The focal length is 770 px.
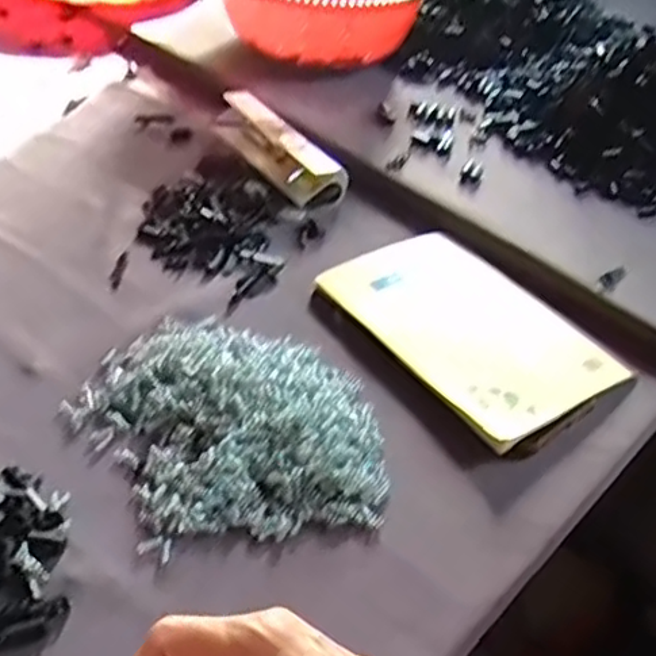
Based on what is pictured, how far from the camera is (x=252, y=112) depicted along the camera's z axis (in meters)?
0.740

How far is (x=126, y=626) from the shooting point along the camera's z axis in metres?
0.392

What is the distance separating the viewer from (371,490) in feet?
1.488

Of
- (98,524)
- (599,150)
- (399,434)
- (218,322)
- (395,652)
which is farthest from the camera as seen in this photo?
(599,150)

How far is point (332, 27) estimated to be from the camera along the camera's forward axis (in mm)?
809

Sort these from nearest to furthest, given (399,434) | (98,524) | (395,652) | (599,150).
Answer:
1. (395,652)
2. (98,524)
3. (399,434)
4. (599,150)

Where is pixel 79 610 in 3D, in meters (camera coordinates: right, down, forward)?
(-0.126, 0.145, 0.401)

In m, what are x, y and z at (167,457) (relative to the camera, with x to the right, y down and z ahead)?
(-0.094, 0.078, 0.470)

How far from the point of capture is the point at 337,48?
82.4 cm

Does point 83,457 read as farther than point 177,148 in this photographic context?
No

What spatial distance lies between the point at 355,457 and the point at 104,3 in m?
0.738

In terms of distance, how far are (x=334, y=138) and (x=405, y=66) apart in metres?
0.190

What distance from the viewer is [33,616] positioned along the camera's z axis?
39.5 cm

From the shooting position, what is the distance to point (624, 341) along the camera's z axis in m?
0.567

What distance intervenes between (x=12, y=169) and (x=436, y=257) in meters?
0.373

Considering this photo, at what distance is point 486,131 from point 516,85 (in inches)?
3.56

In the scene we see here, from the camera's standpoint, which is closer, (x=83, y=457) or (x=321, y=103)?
(x=83, y=457)

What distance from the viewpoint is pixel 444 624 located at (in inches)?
15.52

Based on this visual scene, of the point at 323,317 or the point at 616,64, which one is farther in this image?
the point at 616,64

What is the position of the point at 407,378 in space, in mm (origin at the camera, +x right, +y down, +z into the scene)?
(55, 35, 528)

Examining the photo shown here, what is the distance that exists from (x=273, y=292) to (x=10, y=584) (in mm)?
280

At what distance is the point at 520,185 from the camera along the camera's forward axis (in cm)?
70.9

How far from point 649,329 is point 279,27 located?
0.487 meters
